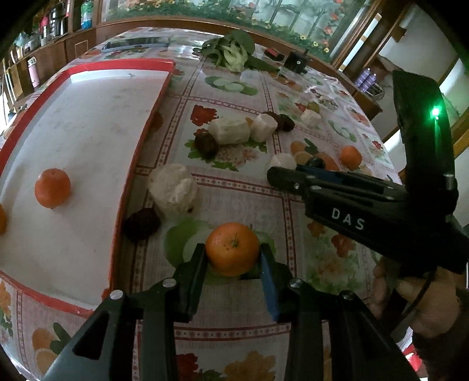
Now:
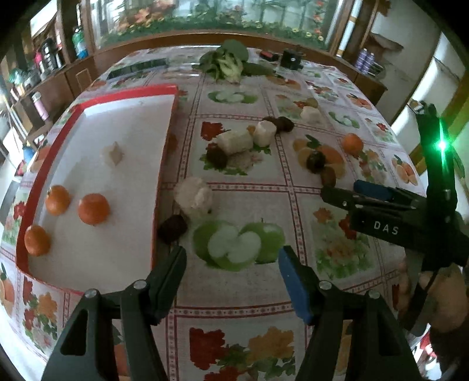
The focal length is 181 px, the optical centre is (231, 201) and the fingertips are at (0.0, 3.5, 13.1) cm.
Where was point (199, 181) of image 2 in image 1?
[183, 170]
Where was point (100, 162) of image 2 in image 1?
[74, 134]
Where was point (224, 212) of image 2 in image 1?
[208, 211]
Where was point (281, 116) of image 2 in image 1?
[282, 114]
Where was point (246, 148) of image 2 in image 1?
[240, 140]
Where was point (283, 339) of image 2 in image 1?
[264, 365]
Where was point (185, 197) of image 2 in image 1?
[162, 188]
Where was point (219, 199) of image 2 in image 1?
[203, 195]
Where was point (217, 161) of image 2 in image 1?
[206, 150]
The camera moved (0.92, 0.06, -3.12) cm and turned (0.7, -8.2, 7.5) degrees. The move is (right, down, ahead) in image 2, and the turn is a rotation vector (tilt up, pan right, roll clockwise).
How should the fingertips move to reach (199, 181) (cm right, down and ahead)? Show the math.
In image 1: (183, 170)
Lens distortion: small
Without the rotation = (183, 170) rotated by (-0.7, 8.2, -7.5) degrees = (207, 178)
Shift in x = 207 - 199 = 8 px, too small to triangulate
Depth by eye ≈ 15.4 cm
Right of the camera = (x - centre x) * depth / focal length = (199 - 231) * 15.4 / 181 = -2.7 cm
Down from the camera = (y - centre y) * depth / focal length = (181 - 201) * 15.4 / 181 = -1.7 cm
Offset = (right, down, depth) - fingertips = (-2.7, -1.7, 15.4) - (0.0, 3.5, 13.1) = (-2.7, -5.2, 2.3) cm
Between the fingers? no
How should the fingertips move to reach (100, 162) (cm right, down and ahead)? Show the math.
In image 1: (74, 134)
Lens distortion: too large to triangulate
Depth by eye ≈ 18.0 cm
Right of the camera ≈ -16.6 cm
Down from the camera ≈ -5.0 cm
Offset = (right, down, depth) - fingertips = (-16.6, -5.0, 18.0) - (0.0, 3.5, 13.1) = (-16.6, -8.5, 4.9) cm
Between the fingers? no
